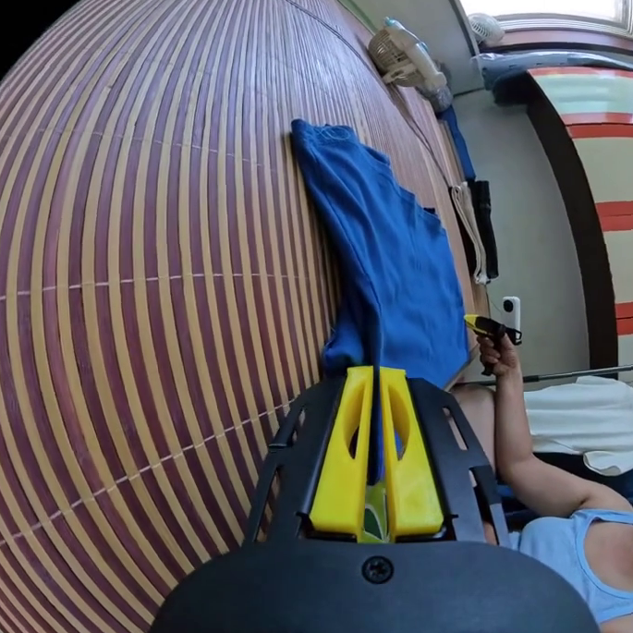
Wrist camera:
**What is the Euclidean distance between the point at <307, 208> and the point at <337, 268> (inches)? Leave out the unit.**
2.7

**is the point at <307, 208> nearer to camera compared to the point at <487, 230>
Write 1 for yes and 0 for no.**
1

**What's the camera's distance to the point at <587, 291> (inches)? Leave out the unit.**
48.9

**Quick one: how much further out is the point at <499, 248> than the point at <337, 268> (inches)? Leave out the unit.**
59.9

